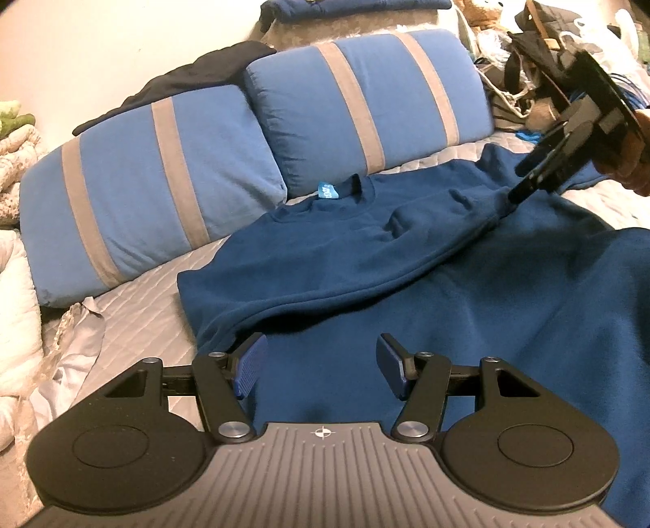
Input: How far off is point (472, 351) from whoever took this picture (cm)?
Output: Point (472, 351) sits about 18.9 centimeters away.
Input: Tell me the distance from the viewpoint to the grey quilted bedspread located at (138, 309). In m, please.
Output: Approximately 0.421 meters.
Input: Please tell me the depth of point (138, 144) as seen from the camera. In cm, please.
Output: It's roughly 44.4 centimeters from the lens.
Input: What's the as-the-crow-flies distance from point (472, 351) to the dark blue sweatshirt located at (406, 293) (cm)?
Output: About 9.1 centimeters, straight-line.
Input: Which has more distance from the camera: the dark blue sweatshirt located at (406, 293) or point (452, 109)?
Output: I think point (452, 109).
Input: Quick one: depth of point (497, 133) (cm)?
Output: It's 63.3 centimeters away.
